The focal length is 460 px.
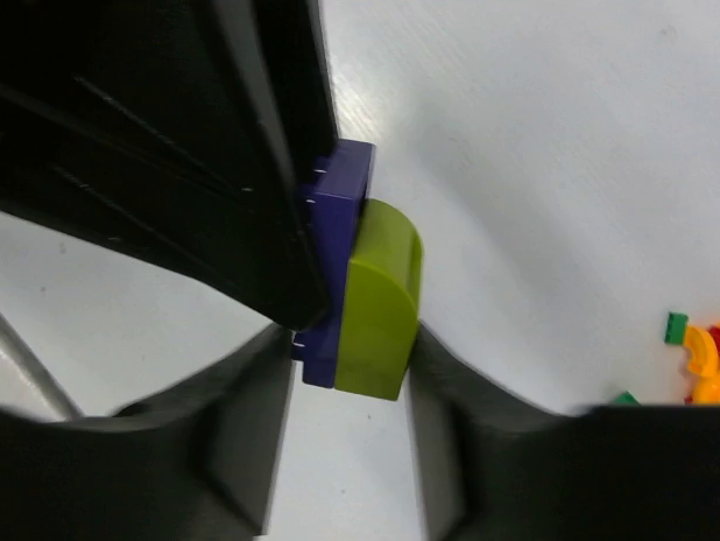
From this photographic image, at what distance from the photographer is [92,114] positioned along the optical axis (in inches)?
3.22

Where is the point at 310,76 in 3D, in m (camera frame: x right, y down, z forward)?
(-0.012, -0.049, 0.115)

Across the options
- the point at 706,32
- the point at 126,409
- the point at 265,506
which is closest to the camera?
the point at 126,409

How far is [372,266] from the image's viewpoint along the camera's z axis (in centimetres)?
10.7

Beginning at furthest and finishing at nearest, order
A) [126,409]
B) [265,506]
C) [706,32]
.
[706,32]
[265,506]
[126,409]

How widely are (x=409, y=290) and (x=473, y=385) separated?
0.101ft

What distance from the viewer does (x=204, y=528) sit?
77mm

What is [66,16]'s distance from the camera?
7.6 cm

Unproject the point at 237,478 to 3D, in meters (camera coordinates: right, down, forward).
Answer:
(-0.025, 0.042, 0.092)

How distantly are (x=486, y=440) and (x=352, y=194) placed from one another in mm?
62

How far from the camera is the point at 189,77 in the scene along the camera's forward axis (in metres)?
0.08

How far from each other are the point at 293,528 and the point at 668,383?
0.32m

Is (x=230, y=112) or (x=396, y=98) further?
(x=396, y=98)

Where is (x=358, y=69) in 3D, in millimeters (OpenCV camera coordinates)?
(-1, -154, 349)

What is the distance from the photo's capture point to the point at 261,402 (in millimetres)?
113

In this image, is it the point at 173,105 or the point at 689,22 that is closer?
the point at 173,105

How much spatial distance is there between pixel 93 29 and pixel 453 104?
30.4 centimetres

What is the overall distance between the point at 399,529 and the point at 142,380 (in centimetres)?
24.7

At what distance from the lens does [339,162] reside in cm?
11.4

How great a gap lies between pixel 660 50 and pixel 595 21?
5.1 centimetres

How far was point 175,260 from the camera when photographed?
100 mm

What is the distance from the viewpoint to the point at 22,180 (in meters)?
0.09
